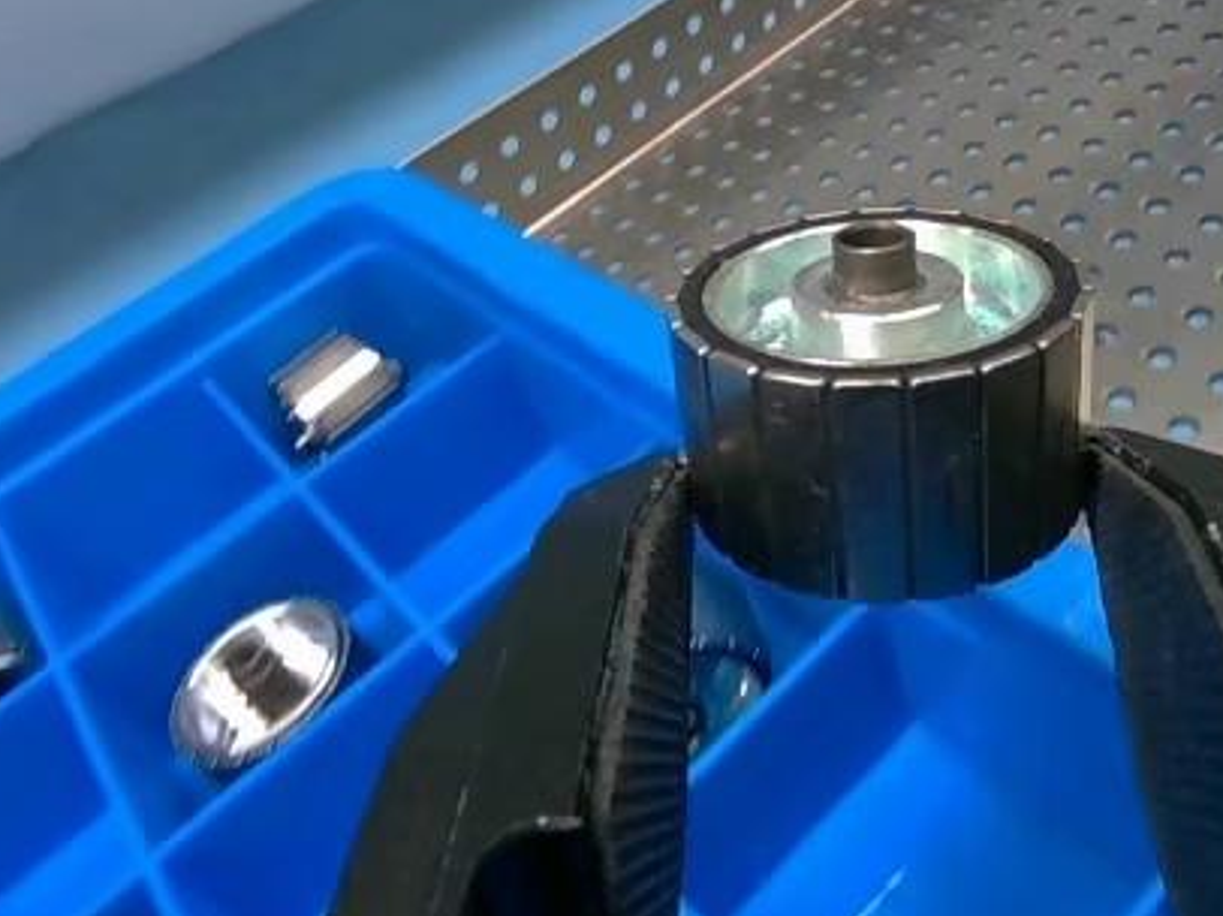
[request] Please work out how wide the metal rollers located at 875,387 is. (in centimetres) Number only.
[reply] 3.2
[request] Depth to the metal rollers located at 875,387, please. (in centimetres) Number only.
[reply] 8.7
